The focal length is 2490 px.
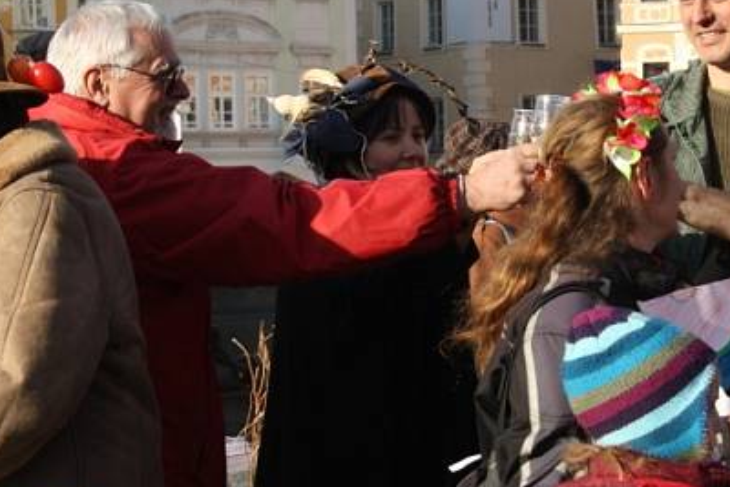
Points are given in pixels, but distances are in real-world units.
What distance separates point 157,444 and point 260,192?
742 mm

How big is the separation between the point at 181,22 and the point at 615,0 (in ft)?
47.2

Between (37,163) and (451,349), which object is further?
(451,349)

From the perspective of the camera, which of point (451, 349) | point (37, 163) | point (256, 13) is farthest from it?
point (256, 13)

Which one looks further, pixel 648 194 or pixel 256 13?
pixel 256 13

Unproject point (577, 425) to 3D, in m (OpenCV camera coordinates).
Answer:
(0.44, 0.38, 5.11)

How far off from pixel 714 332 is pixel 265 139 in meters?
65.4

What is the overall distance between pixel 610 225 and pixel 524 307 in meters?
0.30

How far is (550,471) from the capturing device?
5093 millimetres

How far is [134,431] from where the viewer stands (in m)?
5.45

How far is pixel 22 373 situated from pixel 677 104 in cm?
229

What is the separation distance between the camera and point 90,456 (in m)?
5.37

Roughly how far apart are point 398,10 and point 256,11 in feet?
21.5

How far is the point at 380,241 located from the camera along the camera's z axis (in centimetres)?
590

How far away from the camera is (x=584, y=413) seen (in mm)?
4950

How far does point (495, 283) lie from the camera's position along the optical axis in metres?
5.45

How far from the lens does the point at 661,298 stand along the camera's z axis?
544 cm

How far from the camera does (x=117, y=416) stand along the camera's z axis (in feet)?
17.8

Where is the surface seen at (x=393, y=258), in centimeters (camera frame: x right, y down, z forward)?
(7, 4, 608)

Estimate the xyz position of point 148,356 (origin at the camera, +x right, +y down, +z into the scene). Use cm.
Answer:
(-53, 28, 619)

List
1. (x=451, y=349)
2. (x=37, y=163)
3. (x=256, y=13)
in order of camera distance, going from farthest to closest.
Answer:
(x=256, y=13) > (x=451, y=349) > (x=37, y=163)

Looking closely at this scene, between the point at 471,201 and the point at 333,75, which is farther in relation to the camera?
the point at 333,75

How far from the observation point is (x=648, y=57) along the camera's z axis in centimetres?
6473
